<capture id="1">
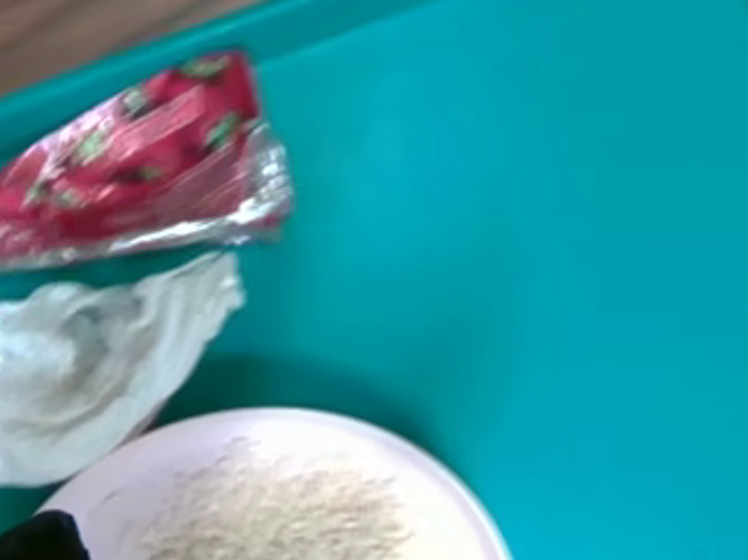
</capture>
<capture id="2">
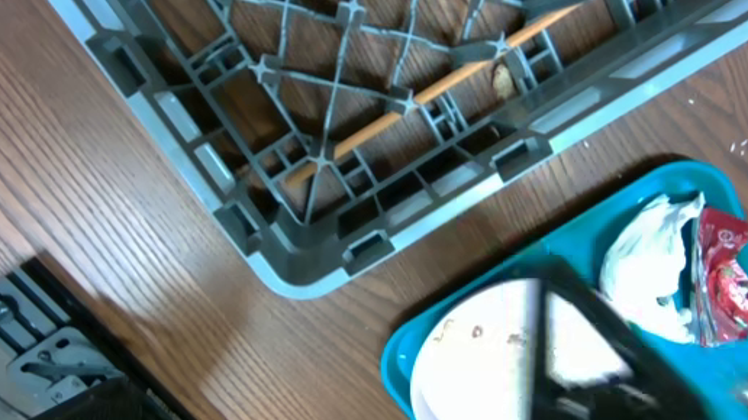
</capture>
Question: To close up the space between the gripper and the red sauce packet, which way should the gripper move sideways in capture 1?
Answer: left

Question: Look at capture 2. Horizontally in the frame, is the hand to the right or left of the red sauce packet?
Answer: left

